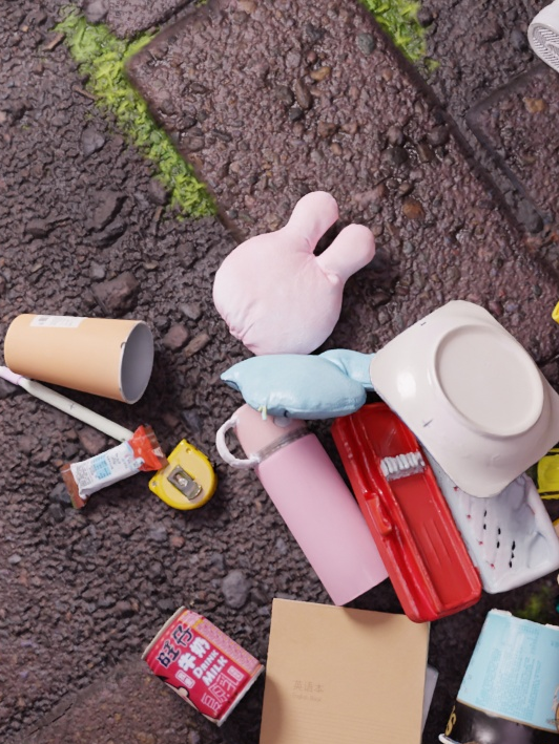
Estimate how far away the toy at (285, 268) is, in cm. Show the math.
Opposite edges: (363, 225), (248, 350)
Actual span across the line of sight ≈ 15.9 cm
Span in pixels = √((363 - 248)² + (350 - 225)²) = 170 px
Focal length ≈ 960 px
Depth = focal length × actual span / span in pixels = 960 × 15.9 / 170 = 89.8 cm
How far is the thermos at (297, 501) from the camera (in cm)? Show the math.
Opposite edges: (238, 409), (375, 587)
Actual span across the line of sight ≈ 20.3 cm
Span in pixels = √((375 - 238)² + (587 - 409)²) = 225 px
Depth = focal length × actual span / span in pixels = 960 × 20.3 / 225 = 86.6 cm
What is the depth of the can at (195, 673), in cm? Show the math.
Opposite edges: (159, 630), (242, 698)
Actual span across the line of sight ≈ 9.7 cm
Span in pixels = √((242 - 159)² + (698 - 630)²) = 107 px
Depth = focal length × actual span / span in pixels = 960 × 9.7 / 107 = 87.0 cm
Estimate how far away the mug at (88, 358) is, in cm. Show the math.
Opposite edges: (3, 353), (153, 363)
Actual span across the line of sight ≈ 14.1 cm
Span in pixels = √((153 - 3)² + (363 - 353)²) = 150 px
Depth = focal length × actual span / span in pixels = 960 × 14.1 / 150 = 90.2 cm
